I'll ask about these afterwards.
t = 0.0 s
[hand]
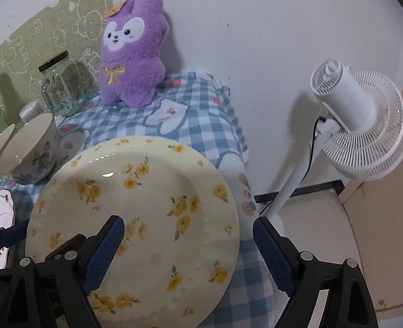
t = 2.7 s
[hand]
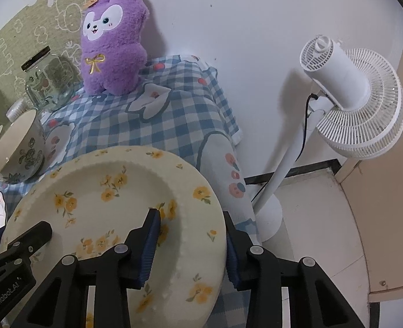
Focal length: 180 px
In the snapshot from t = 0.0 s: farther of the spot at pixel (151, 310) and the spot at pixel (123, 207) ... the spot at pixel (123, 207)
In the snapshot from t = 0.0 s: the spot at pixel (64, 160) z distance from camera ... 219mm
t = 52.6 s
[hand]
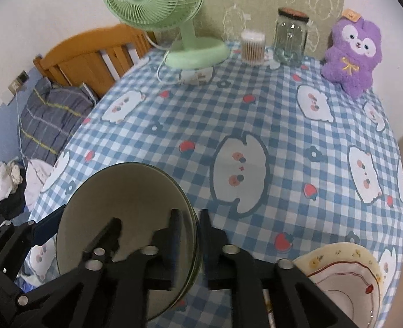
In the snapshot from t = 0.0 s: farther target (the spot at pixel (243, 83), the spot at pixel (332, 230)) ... the spot at pixel (332, 230)
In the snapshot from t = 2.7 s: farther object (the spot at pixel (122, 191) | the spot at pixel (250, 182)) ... the spot at pixel (250, 182)
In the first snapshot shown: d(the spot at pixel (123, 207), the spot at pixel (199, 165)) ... 87mm
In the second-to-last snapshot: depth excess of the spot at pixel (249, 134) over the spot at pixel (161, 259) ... 512mm
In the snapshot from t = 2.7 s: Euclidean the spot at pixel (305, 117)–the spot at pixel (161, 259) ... 397mm
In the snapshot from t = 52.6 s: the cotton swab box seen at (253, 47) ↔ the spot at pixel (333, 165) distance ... 285mm
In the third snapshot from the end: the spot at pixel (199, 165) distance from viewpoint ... 161mm
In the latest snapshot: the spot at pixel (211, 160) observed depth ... 250mm
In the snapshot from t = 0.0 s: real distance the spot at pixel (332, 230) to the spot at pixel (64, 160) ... 1217mm
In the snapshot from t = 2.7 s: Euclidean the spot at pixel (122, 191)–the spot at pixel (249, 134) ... 537mm
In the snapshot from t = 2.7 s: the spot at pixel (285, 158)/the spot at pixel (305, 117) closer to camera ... the spot at pixel (305, 117)
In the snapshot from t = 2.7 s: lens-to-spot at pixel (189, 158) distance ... 180mm
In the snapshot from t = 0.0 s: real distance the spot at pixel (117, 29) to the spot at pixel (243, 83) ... 318mm
